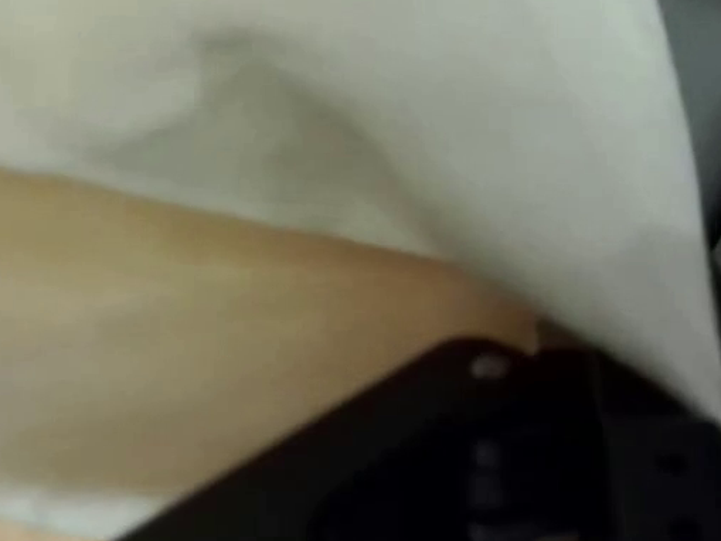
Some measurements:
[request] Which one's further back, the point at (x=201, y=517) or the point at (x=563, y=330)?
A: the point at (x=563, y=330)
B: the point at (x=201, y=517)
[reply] A: the point at (x=563, y=330)
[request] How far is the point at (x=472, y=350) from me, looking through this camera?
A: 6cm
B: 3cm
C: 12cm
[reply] C: 12cm
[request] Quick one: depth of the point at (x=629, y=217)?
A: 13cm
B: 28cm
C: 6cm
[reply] A: 13cm
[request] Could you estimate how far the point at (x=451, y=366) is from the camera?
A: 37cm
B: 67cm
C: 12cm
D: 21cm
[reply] C: 12cm
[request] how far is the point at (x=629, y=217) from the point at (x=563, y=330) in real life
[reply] 2cm.
